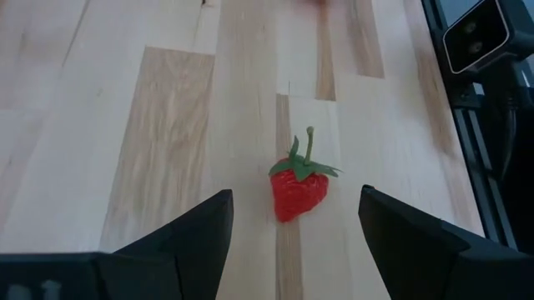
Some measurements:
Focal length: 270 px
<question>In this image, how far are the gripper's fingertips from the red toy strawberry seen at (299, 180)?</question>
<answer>2.6 cm.</answer>
